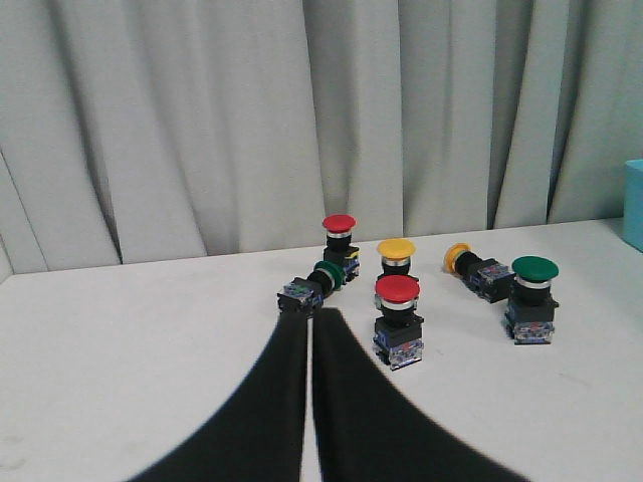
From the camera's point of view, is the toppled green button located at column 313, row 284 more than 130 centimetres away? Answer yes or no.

no

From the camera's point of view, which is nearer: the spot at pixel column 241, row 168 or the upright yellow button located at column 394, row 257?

the upright yellow button located at column 394, row 257

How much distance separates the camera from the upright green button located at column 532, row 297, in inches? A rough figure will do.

~17 inches

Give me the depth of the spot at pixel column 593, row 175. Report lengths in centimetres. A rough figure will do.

~67 centimetres

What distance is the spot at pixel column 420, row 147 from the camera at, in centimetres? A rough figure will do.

~64 centimetres

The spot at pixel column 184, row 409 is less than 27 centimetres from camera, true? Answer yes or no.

no

